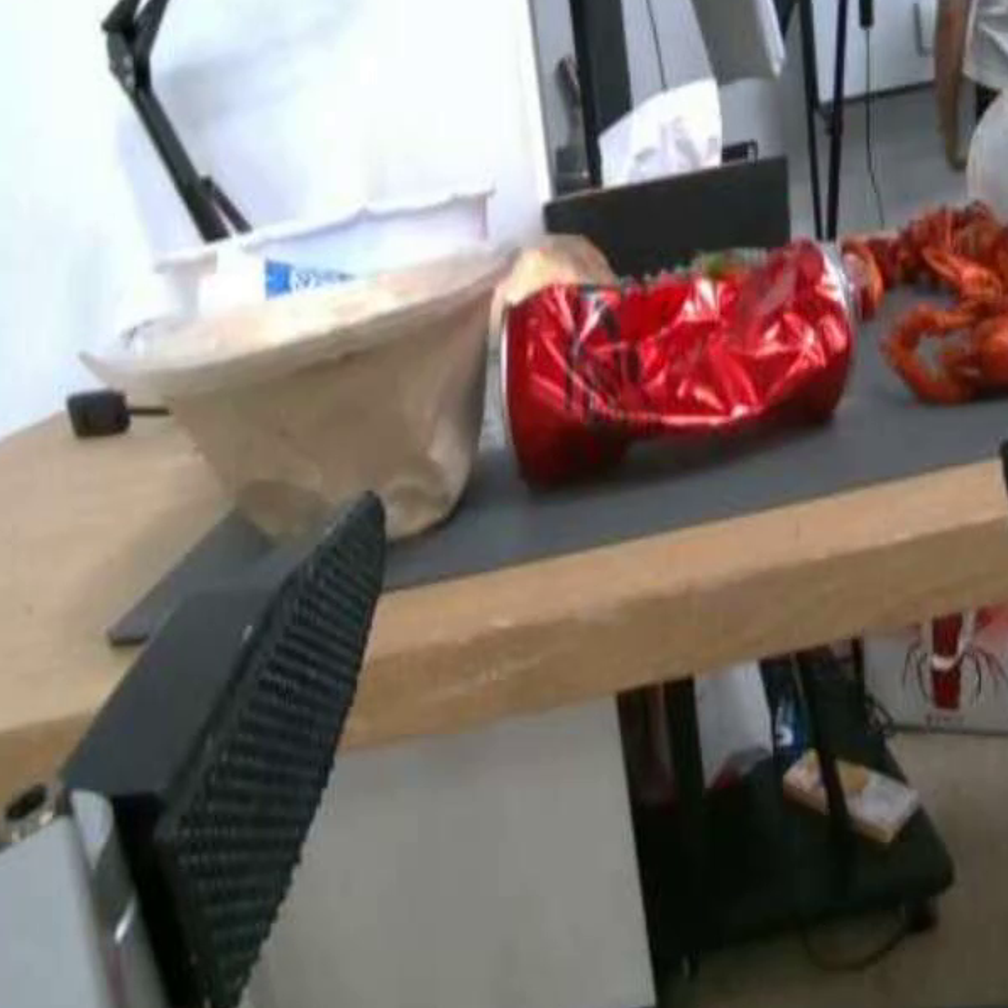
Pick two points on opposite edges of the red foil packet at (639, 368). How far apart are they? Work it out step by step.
Real span ≈ 12.5 cm
Opposite edges: (505, 392), (852, 332)
Span in pixels = √((852 − 505)² + (392 − 332)²) = 352 px
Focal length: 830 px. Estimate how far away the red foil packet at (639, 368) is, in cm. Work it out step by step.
Distance = focal length × real span / span in pixels = 830 × 12.5 / 352 = 29.5 cm
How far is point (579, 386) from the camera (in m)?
0.290
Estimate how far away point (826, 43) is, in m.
2.514
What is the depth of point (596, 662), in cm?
22.5
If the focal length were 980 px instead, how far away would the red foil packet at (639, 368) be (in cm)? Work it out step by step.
Distance = focal length × real span / span in pixels = 980 × 12.5 / 352 = 34.8 cm
